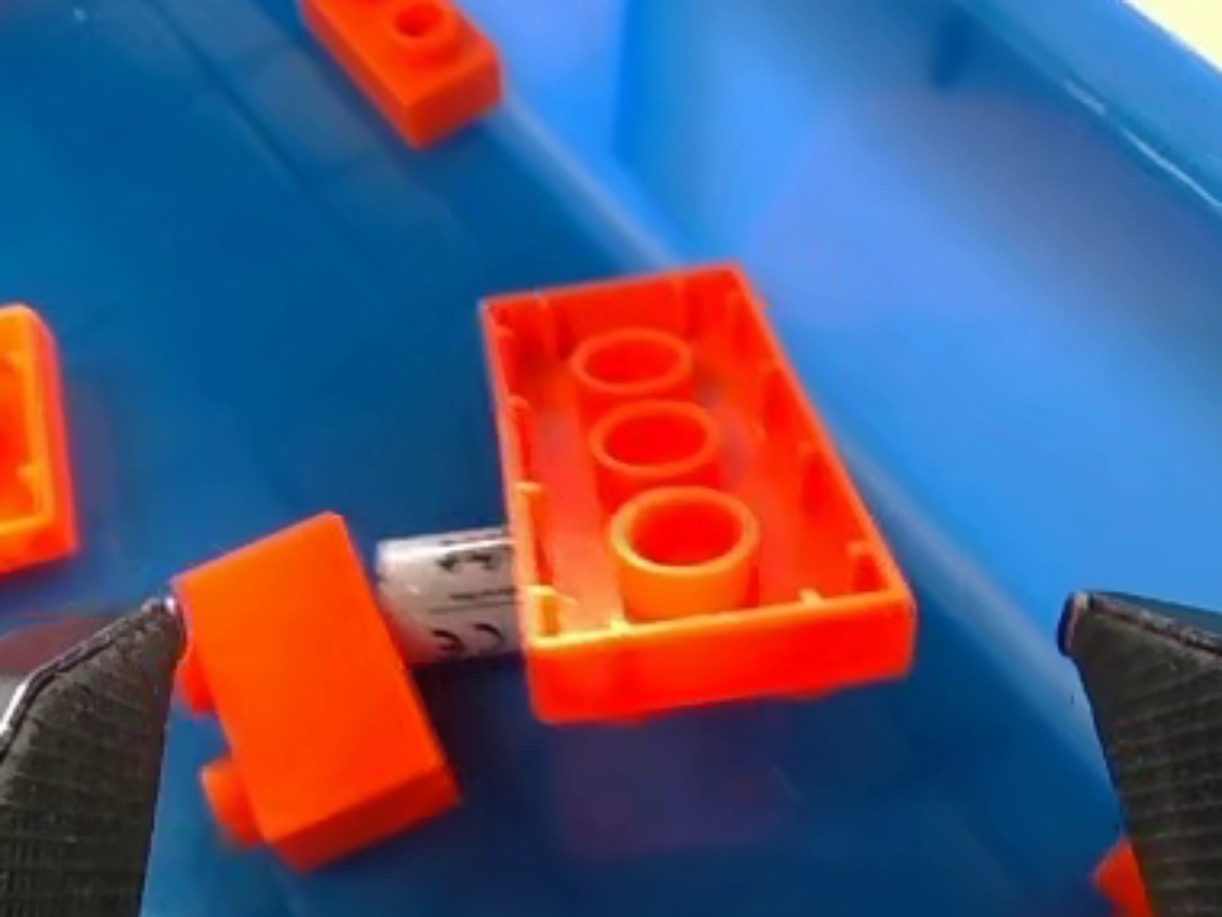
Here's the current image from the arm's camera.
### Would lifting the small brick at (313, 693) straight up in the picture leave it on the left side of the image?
yes

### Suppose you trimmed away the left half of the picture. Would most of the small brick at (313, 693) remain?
no

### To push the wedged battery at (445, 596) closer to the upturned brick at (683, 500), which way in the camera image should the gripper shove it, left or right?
right

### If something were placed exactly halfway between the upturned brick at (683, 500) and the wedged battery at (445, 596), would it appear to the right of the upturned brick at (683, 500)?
no

